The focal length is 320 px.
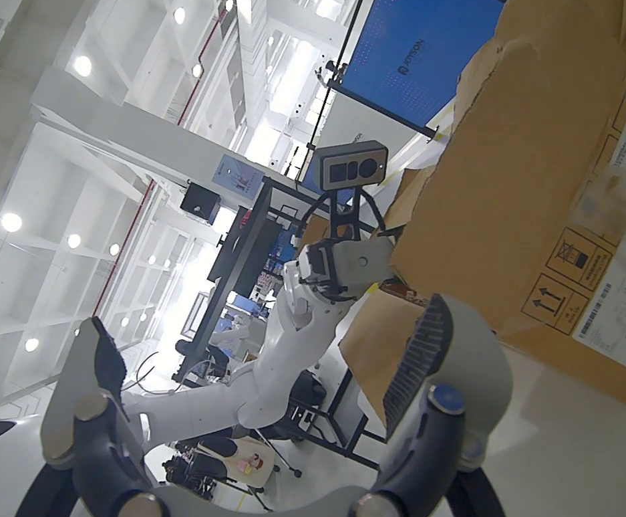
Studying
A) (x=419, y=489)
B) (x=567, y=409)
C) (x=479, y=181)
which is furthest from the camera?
(x=567, y=409)

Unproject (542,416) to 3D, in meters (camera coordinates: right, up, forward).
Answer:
(0.254, -0.176, 0.360)

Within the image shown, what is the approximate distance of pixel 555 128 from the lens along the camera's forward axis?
0.255 meters

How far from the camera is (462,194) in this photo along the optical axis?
0.834ft

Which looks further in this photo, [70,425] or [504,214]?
[504,214]

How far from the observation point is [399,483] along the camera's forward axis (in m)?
0.060

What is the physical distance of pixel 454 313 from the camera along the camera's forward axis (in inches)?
3.52

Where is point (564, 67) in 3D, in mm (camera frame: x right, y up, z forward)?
(190, 143, 258)

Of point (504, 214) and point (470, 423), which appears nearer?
point (470, 423)

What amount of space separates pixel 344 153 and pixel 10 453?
0.445m

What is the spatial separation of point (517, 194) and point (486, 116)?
0.063 metres

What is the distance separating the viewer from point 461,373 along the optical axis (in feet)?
0.252

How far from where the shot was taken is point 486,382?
0.077 meters

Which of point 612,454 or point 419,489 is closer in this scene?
point 419,489

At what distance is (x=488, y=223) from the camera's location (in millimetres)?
255

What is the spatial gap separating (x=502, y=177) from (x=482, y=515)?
242mm

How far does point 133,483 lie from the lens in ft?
0.191

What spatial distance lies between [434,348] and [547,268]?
22.5 centimetres

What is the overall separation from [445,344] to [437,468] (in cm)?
3.0

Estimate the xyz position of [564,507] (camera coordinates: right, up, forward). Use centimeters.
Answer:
(23.7, -23.2, 29.0)

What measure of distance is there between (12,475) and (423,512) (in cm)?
38.9

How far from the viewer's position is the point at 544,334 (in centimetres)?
26.1

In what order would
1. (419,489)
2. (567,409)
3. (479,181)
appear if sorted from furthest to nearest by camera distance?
(567,409) > (479,181) > (419,489)
